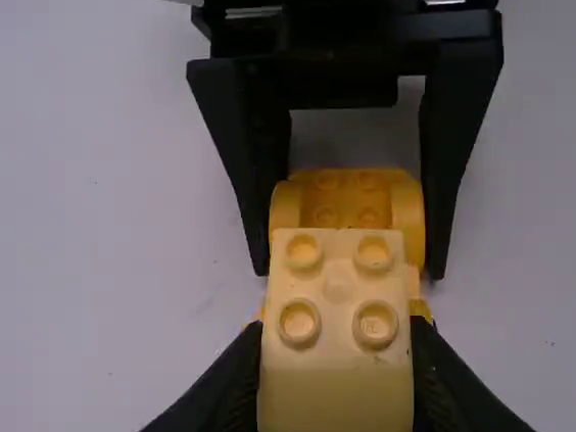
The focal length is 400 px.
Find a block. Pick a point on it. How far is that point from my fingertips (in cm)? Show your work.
Where the fingertips would meet: pixel (337, 341), depth ≈ 9.5 cm
Block: pixel (337, 362), depth ≈ 8.2 cm
Forward = object depth - fingertip depth = 8.2 - 9.5 = -1.3 cm
Right of the fingertips ≈ 0.0 cm
Down from the fingertips ≈ -0.1 cm
Straight-line distance = √(forward² + right² + down²) = √((-1.3)² + 0.0² + (-0.1)²) = 1.3 cm
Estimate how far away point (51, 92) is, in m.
0.231
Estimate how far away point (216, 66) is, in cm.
12.6
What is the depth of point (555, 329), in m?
0.144
